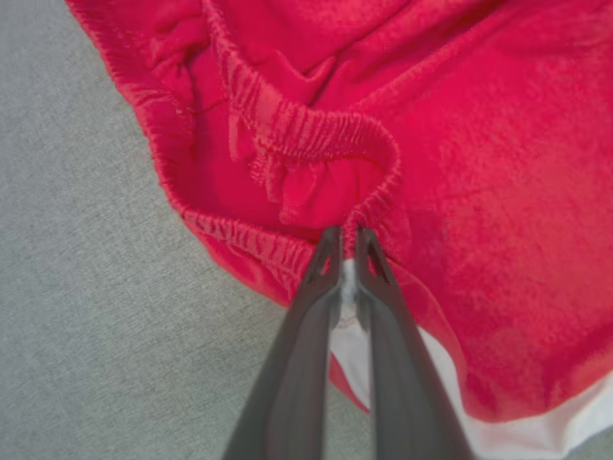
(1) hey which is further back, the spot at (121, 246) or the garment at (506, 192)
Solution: the spot at (121, 246)
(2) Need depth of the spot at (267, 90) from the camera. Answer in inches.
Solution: approx. 4.7 inches
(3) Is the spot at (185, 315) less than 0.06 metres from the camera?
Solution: no
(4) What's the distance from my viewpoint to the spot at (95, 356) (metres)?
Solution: approx. 0.160 metres
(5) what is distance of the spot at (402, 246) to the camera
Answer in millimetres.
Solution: approx. 123 millimetres
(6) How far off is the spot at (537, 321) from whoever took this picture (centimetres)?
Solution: approx. 11.3 centimetres
